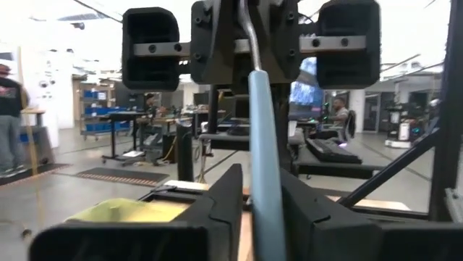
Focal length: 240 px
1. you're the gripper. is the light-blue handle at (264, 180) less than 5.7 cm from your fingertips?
Yes
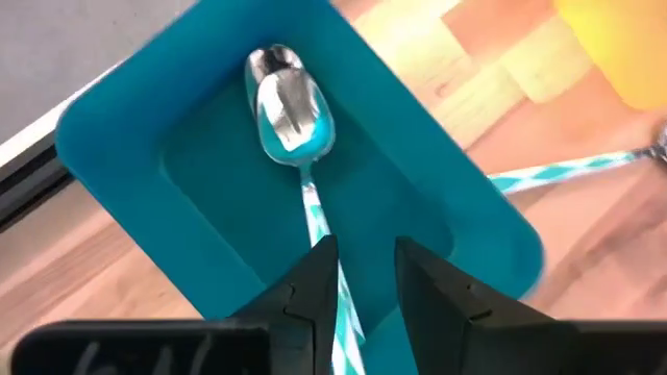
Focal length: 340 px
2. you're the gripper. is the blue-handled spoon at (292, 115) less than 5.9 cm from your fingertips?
No
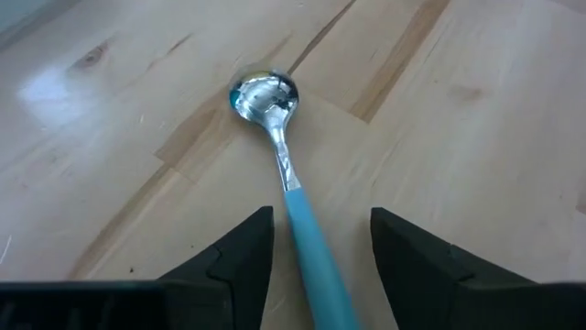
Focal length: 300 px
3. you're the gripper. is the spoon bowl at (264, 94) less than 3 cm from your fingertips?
No
